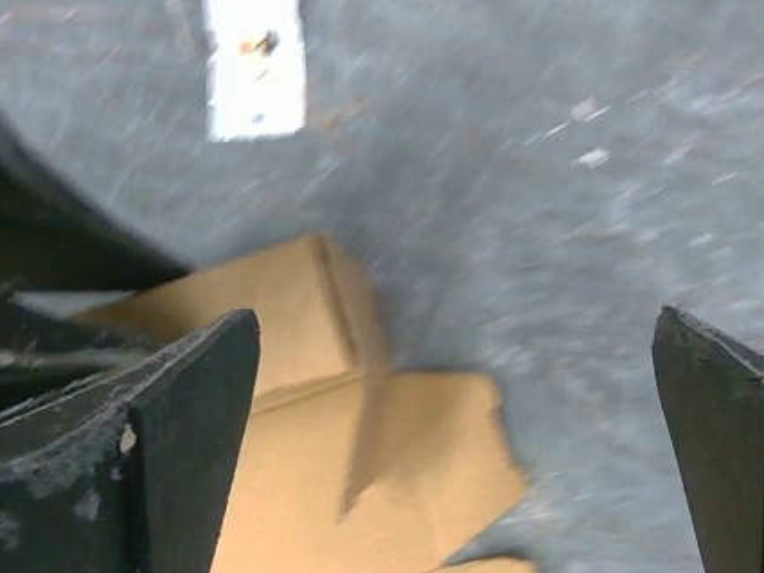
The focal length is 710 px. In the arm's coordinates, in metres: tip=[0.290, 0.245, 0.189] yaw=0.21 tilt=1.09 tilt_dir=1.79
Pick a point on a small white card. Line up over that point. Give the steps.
Small white card: pixel (257, 67)
Going straight down, the gripper lands at: (468, 363)
Error right in the picture ≈ -0.103 m
Error up in the picture ≈ 0.147 m
Picture right, in the arm's axes = (cos(yaw), sin(yaw)) = (cos(0.21), sin(0.21)) = (0.978, 0.208)
Picture up, in the arm's axes = (-sin(yaw), cos(yaw)) = (-0.208, 0.978)
Move = error right × picture right + error up × picture up = -0.103 × (0.978, 0.208) + 0.147 × (-0.208, 0.978) = (-0.131, 0.122) m
New position = tip + move = (0.290, 0.245) + (-0.131, 0.122) = (0.159, 0.367) m
Length of the move = √((-0.131)² + 0.122²) = 0.179 m
Lined up before the move (within 0.02 m)? 0.179 ≥ 0.02, so no
